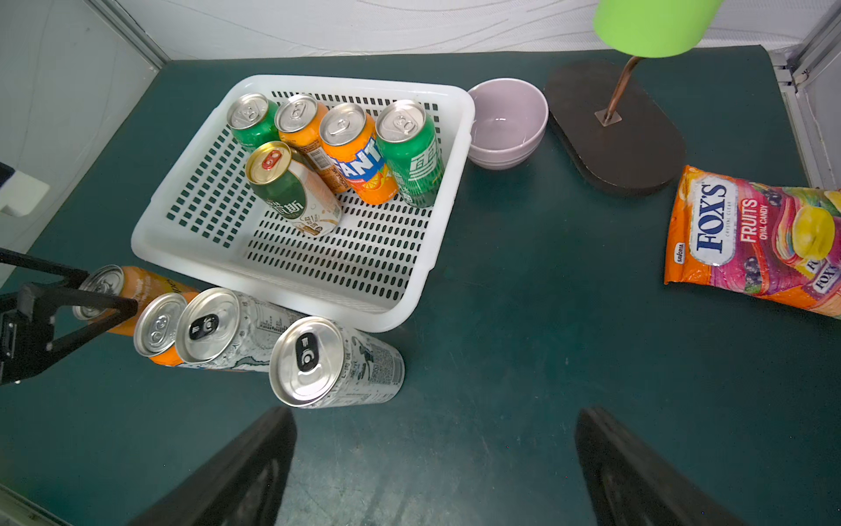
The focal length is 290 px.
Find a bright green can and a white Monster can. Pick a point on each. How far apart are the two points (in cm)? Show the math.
Bright green can: at (407, 141), depth ≈ 30.0 cm
White Monster can: at (331, 367), depth ≈ 19.7 cm
Difference in the image plane ≈ 18.4 cm
Depth difference = 30.0 - 19.7 = 10.3 cm
Distance = sqrt(difference in the image plane^2 + depth difference^2) = sqrt(18.4^2 + 10.3^2) = 21.1 cm
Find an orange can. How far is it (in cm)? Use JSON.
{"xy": [346, 130], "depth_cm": 32.2}
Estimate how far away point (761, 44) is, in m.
0.410
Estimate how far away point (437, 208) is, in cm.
27.8
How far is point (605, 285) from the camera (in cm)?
33.0
